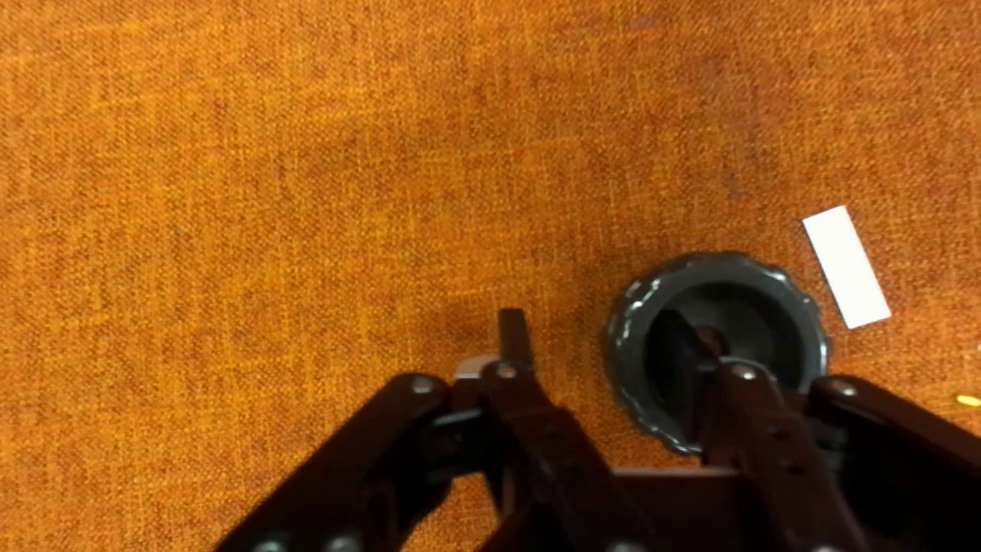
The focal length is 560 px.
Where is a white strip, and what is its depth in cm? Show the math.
Position in the image: (847, 268)
Edges: (823, 212), (871, 323)
Size in the image = √((871 − 823)² + (323 − 212)²) = 121 px
Physical size ≈ 3.7 cm
Distance from the camera = focal length × physical size ÷ size in the image = 560 × 3.7 ÷ 121 = 17.1 cm
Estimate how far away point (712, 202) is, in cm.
17.6
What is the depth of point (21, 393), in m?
0.19
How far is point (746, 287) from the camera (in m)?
0.15
